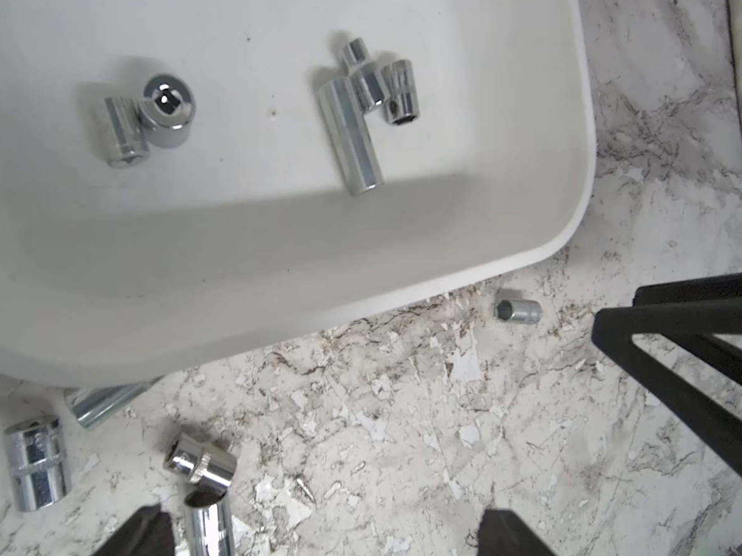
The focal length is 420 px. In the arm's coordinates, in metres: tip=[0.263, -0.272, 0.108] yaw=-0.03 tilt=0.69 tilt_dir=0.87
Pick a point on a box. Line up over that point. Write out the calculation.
Box: at (243, 208)
Spot straight below the gripper: (220, 426)
Gap right in the image ≈ 0.007 m
Gap up in the image ≈ 0.088 m
Image right, in the arm's axes = (cos(yaw), sin(yaw)) = (cos(-0.03), sin(-0.03)) = (1.000, -0.030)
Image up, in the arm's axes = (-sin(yaw), cos(yaw)) = (0.030, 1.000)
Move = gap right × image right + gap up × image up = 0.007 × (1.000, -0.030) + 0.088 × (0.030, 1.000) = (0.010, 0.088) m
Target = tip + move = (0.263, -0.272) + (0.010, 0.088) = (0.273, -0.184) m
Distance to move = √(0.010² + 0.088²) = 0.089 m
Lined up already (within 0.02 m)? 0.089 ≥ 0.02, so no
